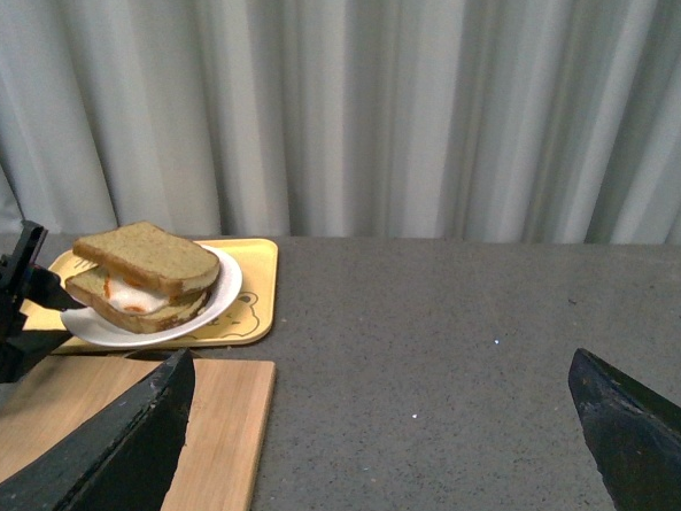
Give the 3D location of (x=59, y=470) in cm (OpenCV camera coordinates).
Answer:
(-4.0, 3.1, 6.4)

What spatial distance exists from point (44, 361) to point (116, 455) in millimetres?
482

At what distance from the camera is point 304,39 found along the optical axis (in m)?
0.624

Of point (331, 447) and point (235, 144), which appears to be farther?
point (235, 144)

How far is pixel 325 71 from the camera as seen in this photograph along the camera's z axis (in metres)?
0.626

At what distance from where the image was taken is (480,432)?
403mm

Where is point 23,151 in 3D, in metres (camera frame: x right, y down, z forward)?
(-0.468, -0.155, 0.664)

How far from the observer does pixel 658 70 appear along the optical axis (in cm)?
61.2

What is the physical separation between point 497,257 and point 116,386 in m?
0.520

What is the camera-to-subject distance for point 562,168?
692 mm

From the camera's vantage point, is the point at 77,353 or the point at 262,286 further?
the point at 262,286

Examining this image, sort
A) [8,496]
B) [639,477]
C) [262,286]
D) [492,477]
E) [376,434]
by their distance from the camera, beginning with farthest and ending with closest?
[262,286] → [376,434] → [492,477] → [639,477] → [8,496]

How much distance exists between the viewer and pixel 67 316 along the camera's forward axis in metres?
0.492

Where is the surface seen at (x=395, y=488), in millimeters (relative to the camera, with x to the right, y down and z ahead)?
(43, 183, 357)

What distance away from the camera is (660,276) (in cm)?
62.8

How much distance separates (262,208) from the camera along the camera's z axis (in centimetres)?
71.7

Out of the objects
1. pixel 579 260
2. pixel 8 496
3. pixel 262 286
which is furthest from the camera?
pixel 579 260

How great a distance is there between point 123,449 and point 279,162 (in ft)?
2.132

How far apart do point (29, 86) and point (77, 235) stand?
23.2 cm

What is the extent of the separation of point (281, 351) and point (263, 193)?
0.295 metres

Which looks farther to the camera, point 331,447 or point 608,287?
point 608,287

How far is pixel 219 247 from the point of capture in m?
0.690
